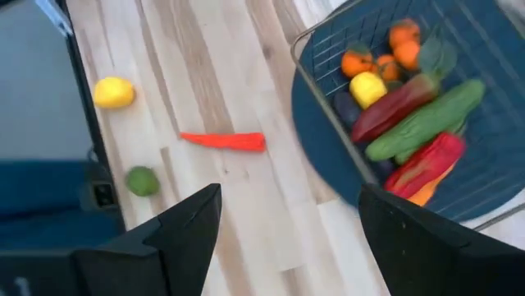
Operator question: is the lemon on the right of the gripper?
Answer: Yep
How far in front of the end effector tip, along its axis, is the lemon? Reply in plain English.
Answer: Around 28.0 cm forward.
